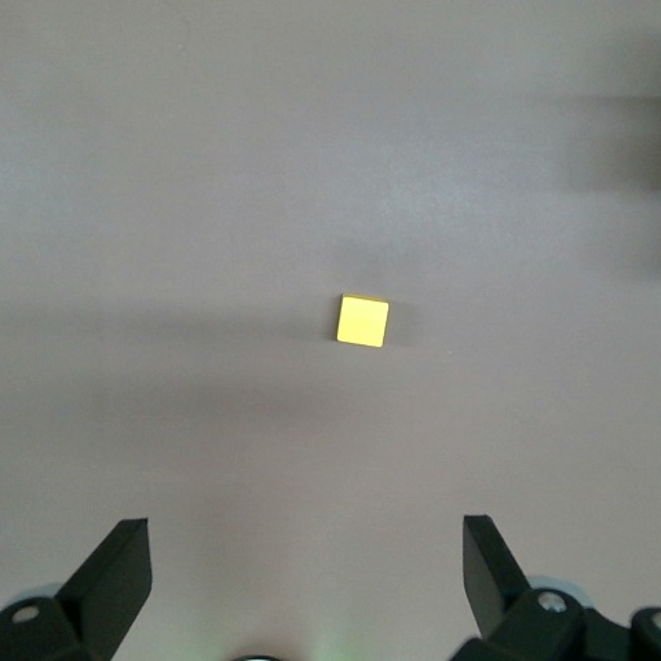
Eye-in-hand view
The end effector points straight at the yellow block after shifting four centimetres to the right and three centimetres up.
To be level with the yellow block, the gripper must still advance forty-two centimetres.
